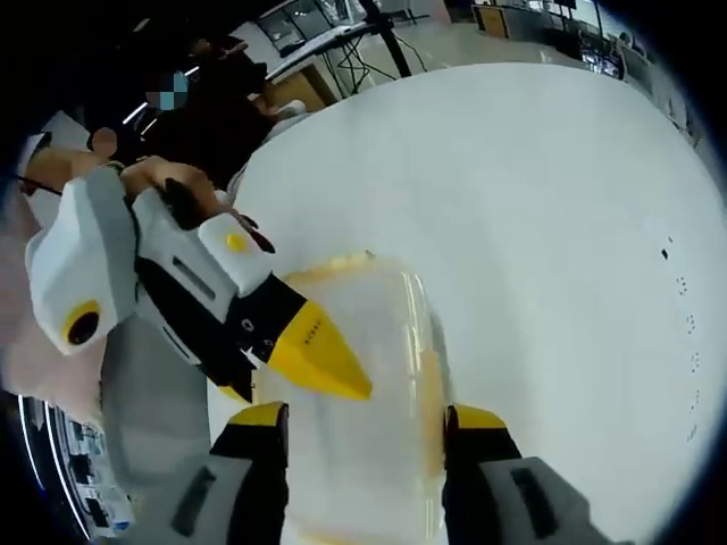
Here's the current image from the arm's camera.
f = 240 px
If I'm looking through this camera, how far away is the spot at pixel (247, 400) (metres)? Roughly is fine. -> About 0.13 metres.
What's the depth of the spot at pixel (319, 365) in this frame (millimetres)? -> 87 millimetres or so.
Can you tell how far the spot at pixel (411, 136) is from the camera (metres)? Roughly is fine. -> It's about 0.26 metres away.
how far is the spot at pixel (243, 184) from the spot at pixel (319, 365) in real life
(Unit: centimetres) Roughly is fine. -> It comes to 48 centimetres.
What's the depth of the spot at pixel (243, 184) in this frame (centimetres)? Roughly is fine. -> Its depth is about 42 centimetres.
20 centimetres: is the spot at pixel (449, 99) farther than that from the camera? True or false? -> true
